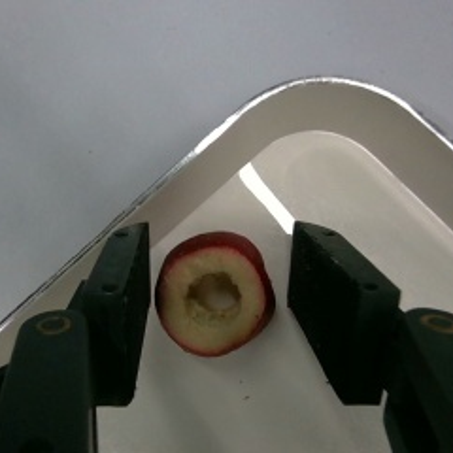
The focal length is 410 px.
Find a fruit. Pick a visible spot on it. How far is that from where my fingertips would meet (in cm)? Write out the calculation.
Where the fingertips would meet: at (218, 250), depth ≈ 11.2 cm
Fruit: at (216, 297), depth ≈ 10.0 cm
Forward = object depth − fingertip depth = 10.0 − 11.2 = -1.2 cm
Right of the fingertips ≈ -0.2 cm
Down from the fingertips ≈ 1.1 cm
Total distance = √(forward² + right² + down²) = √((-1.2)² + (-0.2)² + 1.1²) = 1.6 cm
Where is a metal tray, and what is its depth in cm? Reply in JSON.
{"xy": [327, 155], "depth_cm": 11.7}
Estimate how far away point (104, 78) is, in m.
0.136
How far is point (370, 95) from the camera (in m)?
0.102
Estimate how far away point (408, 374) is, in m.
0.061
